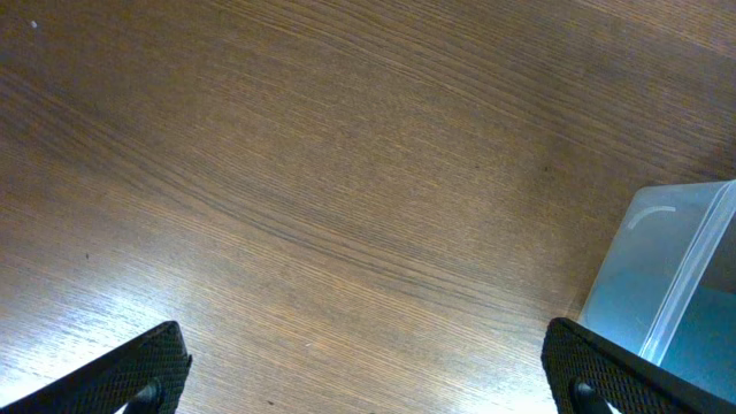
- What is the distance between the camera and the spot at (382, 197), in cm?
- Roughly 31.5 centimeters
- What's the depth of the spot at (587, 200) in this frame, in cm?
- Roughly 30.7 centimeters
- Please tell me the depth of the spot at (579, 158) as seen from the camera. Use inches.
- Roughly 12.0 inches
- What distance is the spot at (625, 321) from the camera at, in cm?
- Roughly 24.3 centimeters
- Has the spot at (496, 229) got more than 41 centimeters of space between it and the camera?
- No
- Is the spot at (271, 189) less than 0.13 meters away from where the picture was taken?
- No
